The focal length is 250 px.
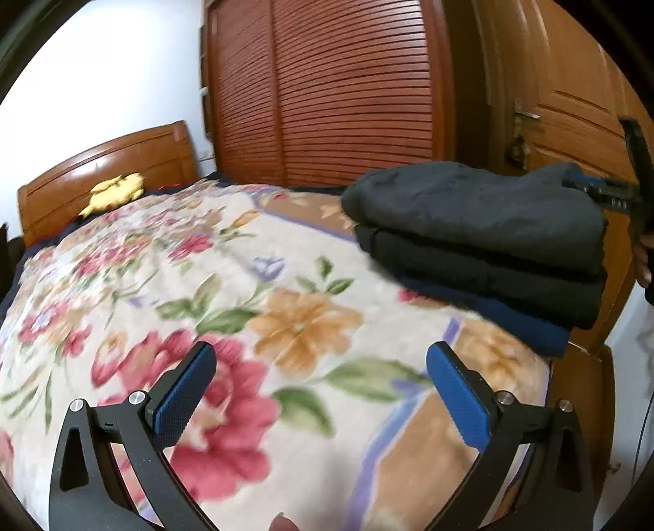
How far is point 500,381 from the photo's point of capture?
0.210m

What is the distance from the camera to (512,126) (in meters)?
0.691

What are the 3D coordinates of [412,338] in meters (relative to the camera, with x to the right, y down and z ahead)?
(0.113, 0.080, 0.291)

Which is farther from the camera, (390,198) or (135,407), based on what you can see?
(390,198)

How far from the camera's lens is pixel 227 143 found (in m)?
1.292

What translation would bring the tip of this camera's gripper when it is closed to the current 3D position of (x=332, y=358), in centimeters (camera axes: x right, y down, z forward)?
(1.3, 6.3, 15.2)

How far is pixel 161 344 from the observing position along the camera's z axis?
0.308m

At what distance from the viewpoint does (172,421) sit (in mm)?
65

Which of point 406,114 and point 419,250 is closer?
point 419,250

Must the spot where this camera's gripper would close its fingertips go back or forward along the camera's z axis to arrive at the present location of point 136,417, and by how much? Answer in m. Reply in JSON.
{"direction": "back", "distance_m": 0.076}

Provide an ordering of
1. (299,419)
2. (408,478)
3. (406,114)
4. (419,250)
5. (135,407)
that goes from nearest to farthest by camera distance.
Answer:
(135,407) → (408,478) → (299,419) → (419,250) → (406,114)

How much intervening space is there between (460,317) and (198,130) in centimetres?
204.2

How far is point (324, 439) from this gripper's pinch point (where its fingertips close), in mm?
135

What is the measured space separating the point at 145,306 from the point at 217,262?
0.580 feet

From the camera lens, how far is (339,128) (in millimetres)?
720

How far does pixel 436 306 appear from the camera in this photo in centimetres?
32.7

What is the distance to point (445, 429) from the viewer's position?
0.600 feet

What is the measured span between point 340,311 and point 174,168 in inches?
67.43

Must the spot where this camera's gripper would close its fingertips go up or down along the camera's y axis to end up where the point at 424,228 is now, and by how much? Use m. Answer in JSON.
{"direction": "up", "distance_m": 0.091}

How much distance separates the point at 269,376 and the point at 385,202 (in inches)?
10.54

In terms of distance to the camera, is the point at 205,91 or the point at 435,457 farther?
the point at 205,91

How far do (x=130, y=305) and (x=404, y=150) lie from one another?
2.479 ft

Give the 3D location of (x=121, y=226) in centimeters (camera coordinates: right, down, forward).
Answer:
(-90.3, -21.2, 87.3)

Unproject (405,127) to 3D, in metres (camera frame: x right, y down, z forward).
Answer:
(0.228, -0.394, 0.574)

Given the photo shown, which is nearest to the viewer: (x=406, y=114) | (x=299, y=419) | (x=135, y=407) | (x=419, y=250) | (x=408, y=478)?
(x=135, y=407)

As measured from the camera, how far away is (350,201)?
37.8cm

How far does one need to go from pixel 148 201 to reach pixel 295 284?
1201mm
